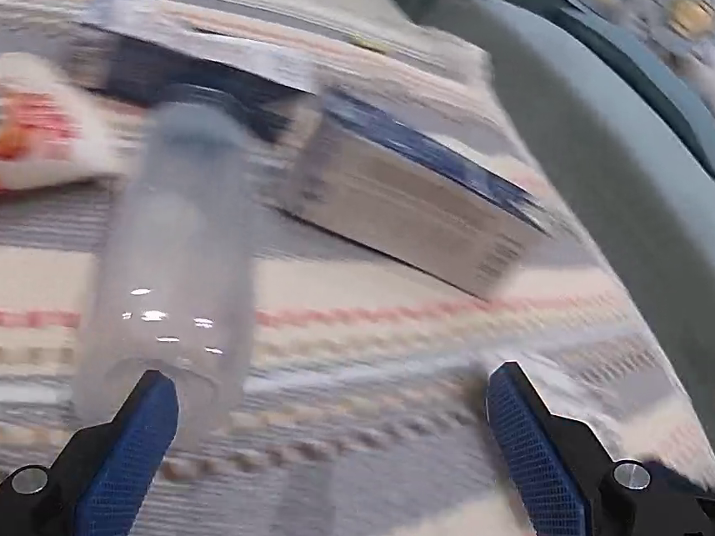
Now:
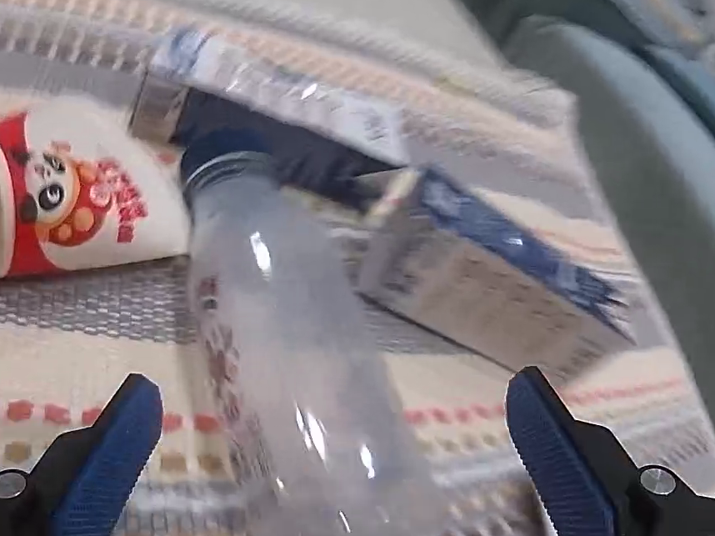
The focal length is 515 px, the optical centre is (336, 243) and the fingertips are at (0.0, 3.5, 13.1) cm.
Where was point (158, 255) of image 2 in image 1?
[89, 174]
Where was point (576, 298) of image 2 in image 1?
[487, 195]
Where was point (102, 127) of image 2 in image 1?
[36, 72]
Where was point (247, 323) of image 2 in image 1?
[180, 240]
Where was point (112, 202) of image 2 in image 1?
[48, 124]
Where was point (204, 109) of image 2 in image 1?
[126, 60]
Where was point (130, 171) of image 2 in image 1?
[63, 102]
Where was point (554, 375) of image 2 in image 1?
[477, 278]
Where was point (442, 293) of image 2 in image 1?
[357, 201]
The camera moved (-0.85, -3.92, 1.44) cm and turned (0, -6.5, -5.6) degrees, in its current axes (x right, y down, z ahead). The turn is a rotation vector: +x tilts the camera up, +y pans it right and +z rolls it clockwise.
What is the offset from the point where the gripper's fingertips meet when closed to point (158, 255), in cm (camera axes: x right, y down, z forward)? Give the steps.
In image 1: (89, 174)
Lens distortion: too large to triangulate
Depth ≈ 17.9 cm
Right of the camera ≈ -6.5 cm
Down from the camera ≈ 0.4 cm
From the fingertips = (right, down, depth) − fingertips = (-6.5, 0.4, 17.9) − (0.0, 3.5, 13.1) = (-6.5, -3.1, 4.8) cm
Would closing now pinch that exact spot? no
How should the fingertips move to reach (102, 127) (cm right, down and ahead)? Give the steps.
In image 1: (36, 72)
Lens distortion: too large to triangulate
Depth ≈ 18.2 cm
Right of the camera ≈ -9.1 cm
Down from the camera ≈ -4.5 cm
From the fingertips = (right, down, depth) − fingertips = (-9.1, -4.5, 18.2) − (0.0, 3.5, 13.1) = (-9.1, -8.0, 5.1) cm
Would closing now pinch that exact spot? no
